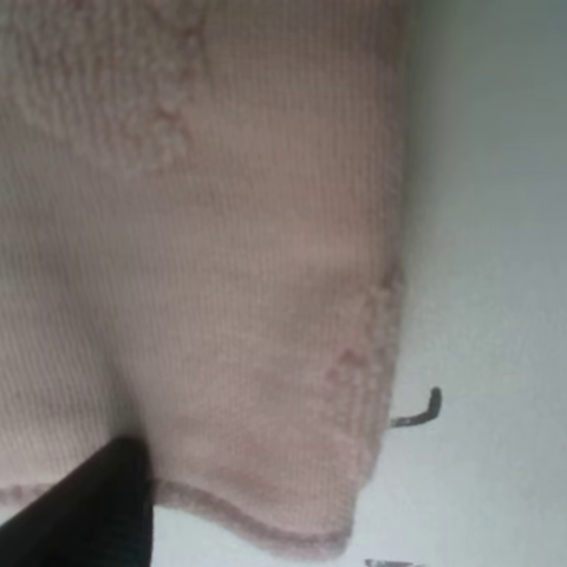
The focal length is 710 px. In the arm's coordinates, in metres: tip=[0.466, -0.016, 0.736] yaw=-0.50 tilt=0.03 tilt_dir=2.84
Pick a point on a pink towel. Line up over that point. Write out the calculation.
Pink towel: at (208, 295)
Where the gripper would land: (375, 462)
Error right in the image ≈ -0.026 m
Error up in the image ≈ 0.033 m
Image right, in the arm's axes = (cos(yaw), sin(yaw)) = (cos(-0.50), sin(-0.50)) = (0.878, -0.479)
Image up, in the arm's axes = (-sin(yaw), cos(yaw)) = (0.479, 0.878)
Move = error right · image right + error up · image up = -0.026 · (0.878, -0.479) + 0.033 · (0.479, 0.878) = (-0.007, 0.041) m
New position = tip + move = (0.466, -0.016) + (-0.007, 0.041) = (0.459, 0.025) m
Length of the move = √((-0.007)² + 0.041²) = 0.042 m
Lined up to begin with (within 0.02 m)? 0.042 ≥ 0.02, so no
